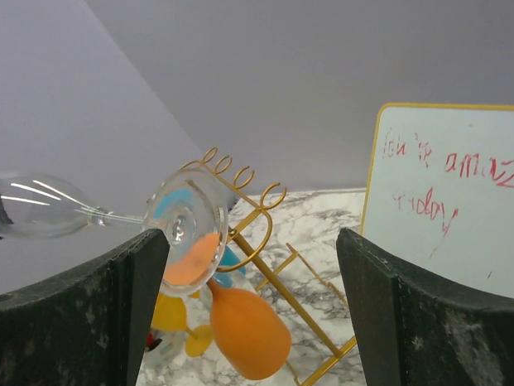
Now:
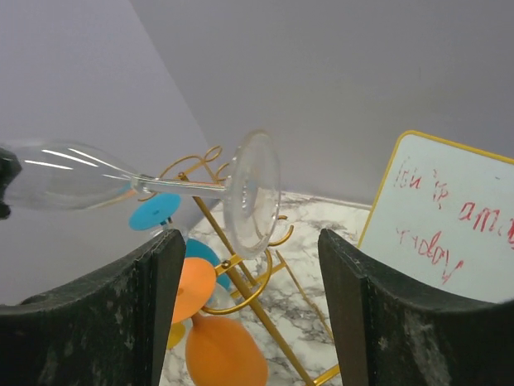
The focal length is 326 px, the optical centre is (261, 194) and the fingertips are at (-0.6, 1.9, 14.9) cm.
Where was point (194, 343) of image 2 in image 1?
[217, 310]
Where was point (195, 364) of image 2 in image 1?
[221, 331]
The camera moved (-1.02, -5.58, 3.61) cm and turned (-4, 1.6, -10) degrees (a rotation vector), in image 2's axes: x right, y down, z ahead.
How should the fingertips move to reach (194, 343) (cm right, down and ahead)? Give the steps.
In image 1: (217, 310)
Lens distortion: small
Without the rotation = (217, 310) rotated by (4, -1.6, 10) degrees = (192, 276)
Disparity in y = 276 - 343 = -67 px
Pixels from centre = 276 - 194 = 82 px
Depth = (focal length · move down - pixels from centre · move ahead) / disparity = (326 · (-5.58) - 82 · 3.61) / (-67) = (-1819.08 - 296.02) / (-67) = -2115.1 / (-67) = 31.6 cm
Right of the camera ≈ -6.5 cm
Down from the camera ≈ 14.6 cm
Offset = (right, down, depth) - fingertips = (-6.5, 14.6, 31.6) - (-0.6, 1.9, 14.9) = (-5.9, 12.7, 16.7) cm
If I closed now, would that point be between the fingertips? no
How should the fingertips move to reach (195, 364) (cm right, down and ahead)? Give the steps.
In image 1: (221, 331)
Lens distortion: small
Without the rotation = (221, 331) rotated by (4, -1.6, 10) degrees = (192, 296)
Disparity in y = 296 - 364 = -68 px
Pixels from centre = 296 - 194 = 102 px
Depth = (focal length · move down - pixels from centre · move ahead) / disparity = (326 · (-5.58) - 102 · 3.61) / (-68) = (-1819.08 - 368.22) / (-68) = -2187.3 / (-68) = 32.2 cm
Right of the camera = (x - centre x) · depth / focal length = (195 - 261) · 32.2 / 326 = -6.5 cm
Down from the camera = (y - centre y) · depth / focal length = (364 - 194) · 32.2 / 326 = 16.8 cm
Offset = (right, down, depth) - fingertips = (-6.5, 16.8, 32.2) - (-0.6, 1.9, 14.9) = (-5.9, 14.9, 17.3) cm
If I closed now, would that point be between the fingertips? no
